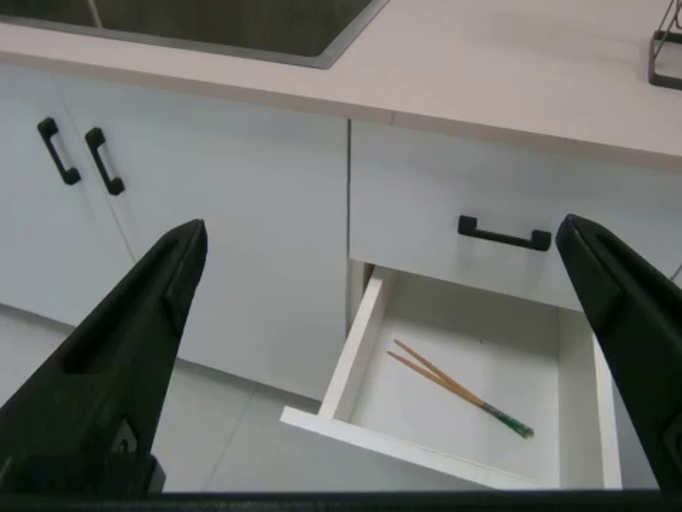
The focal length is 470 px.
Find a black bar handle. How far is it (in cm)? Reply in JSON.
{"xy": [49, 130], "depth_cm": 63.0}
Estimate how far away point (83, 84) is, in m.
0.567
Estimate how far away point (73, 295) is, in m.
0.947
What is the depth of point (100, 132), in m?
0.611
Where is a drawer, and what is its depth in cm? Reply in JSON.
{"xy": [513, 346], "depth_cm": 75.2}
